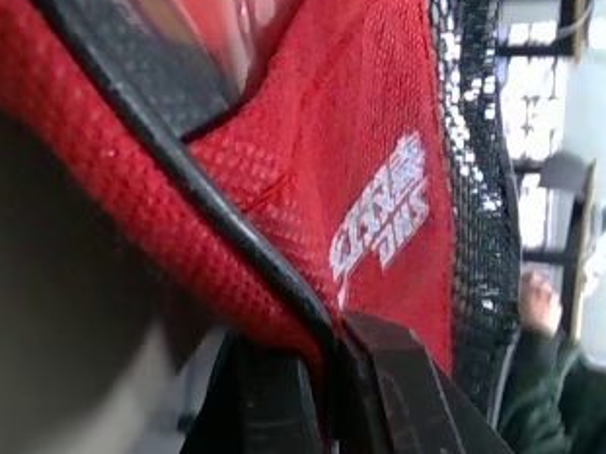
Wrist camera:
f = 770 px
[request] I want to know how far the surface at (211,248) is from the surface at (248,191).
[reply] 1.4 cm
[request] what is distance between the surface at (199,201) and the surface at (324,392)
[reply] 2.9 cm
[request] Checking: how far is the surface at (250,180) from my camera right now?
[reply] 8.2 cm
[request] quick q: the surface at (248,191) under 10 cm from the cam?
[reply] Yep
